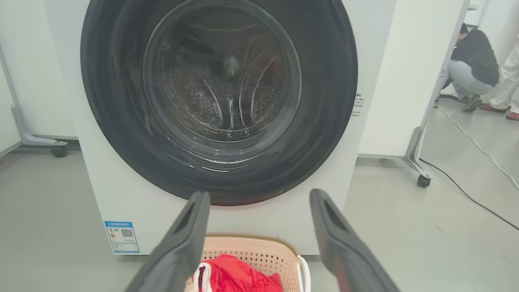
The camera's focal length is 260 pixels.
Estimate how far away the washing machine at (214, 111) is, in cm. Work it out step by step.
Physical size: about 55.5 cm
Endpoints: (72, 111), (366, 111)
Apparent size = 366 - 72 = 294 px
Distance from the camera = focal length * physical size / apparent size = 260 * 55.5 / 294 = 49.1 cm
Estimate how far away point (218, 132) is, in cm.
54.5
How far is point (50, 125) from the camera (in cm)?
100.9
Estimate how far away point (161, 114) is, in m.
0.502
